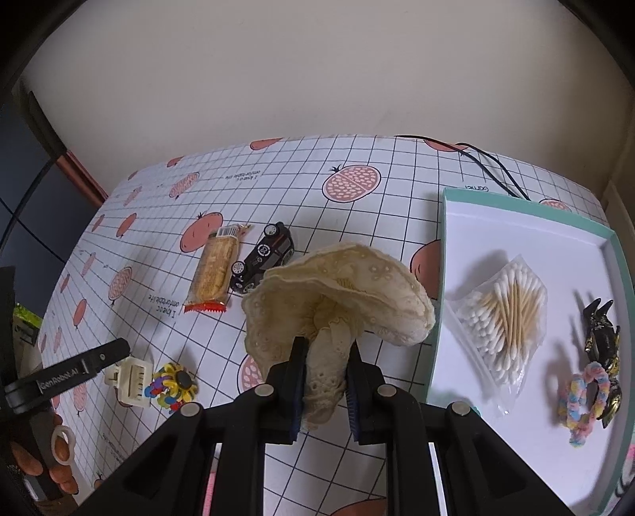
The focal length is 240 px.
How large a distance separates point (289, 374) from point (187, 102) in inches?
24.74

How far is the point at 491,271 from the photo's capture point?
16.8 centimetres

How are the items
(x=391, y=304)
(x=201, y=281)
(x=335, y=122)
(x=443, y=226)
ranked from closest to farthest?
1. (x=391, y=304)
2. (x=443, y=226)
3. (x=201, y=281)
4. (x=335, y=122)

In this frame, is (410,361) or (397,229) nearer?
(410,361)

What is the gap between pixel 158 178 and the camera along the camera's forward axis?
0.46 m

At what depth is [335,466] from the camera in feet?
0.44

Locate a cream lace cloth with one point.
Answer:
[337,294]

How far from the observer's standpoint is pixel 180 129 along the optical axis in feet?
1.57

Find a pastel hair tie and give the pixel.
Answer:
(585,397)

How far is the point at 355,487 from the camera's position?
0.12 metres

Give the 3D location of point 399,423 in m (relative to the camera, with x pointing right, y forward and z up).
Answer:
(0.023, 0.060, -0.042)

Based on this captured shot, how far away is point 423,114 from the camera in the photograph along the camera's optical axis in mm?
299

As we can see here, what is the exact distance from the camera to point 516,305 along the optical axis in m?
0.12

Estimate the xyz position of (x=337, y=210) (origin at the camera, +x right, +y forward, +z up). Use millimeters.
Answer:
(16, 245, 71)

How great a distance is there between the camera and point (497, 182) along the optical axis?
0.21m

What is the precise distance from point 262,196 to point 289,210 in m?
0.06

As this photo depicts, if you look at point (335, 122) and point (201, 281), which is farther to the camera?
point (335, 122)

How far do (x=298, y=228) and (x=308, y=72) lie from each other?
0.968ft

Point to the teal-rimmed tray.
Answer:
(528, 206)

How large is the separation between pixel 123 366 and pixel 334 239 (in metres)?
0.26
